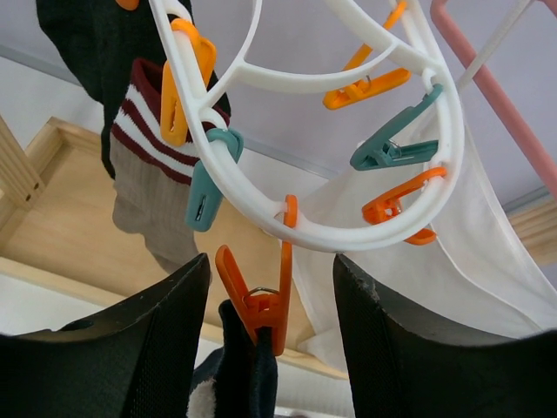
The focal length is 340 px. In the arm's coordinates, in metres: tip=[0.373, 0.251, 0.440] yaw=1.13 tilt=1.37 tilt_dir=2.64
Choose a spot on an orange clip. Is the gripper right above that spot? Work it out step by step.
Orange clip: at (259, 311)
Spot straight below the gripper: (269, 258)
Offset right in the picture ~ -0.003 m
Offset up in the picture ~ -0.022 m
Picture right, in the arm's axes = (cos(yaw), sin(yaw)) = (cos(1.13), sin(1.13)) = (0.427, 0.904)
Picture up, in the arm's axes = (-sin(yaw), cos(yaw)) = (-0.904, 0.427)
Move = offset right * picture right + offset up * picture up = -0.003 * (0.427, 0.904) + (-0.022) * (-0.904, 0.427) = (0.019, -0.012) m
Target = tip + move = (0.373, 0.251) + (0.019, -0.012) = (0.392, 0.239) m
Length of the move = sqrt(0.019**2 + (-0.012)**2) = 0.022 m
Lined up (within 0.02 m)? 0.022 >= 0.02, so no
